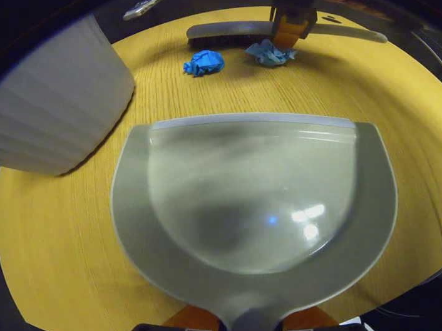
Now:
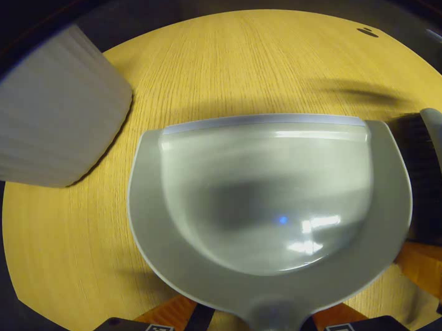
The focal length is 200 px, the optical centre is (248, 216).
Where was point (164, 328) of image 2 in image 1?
on the gripper
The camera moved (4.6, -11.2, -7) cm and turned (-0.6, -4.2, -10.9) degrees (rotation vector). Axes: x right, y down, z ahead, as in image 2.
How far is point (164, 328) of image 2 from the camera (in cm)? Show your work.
Same point in image 1: it moves with the camera, so can't triangulate
Depth ≈ 7.5 cm
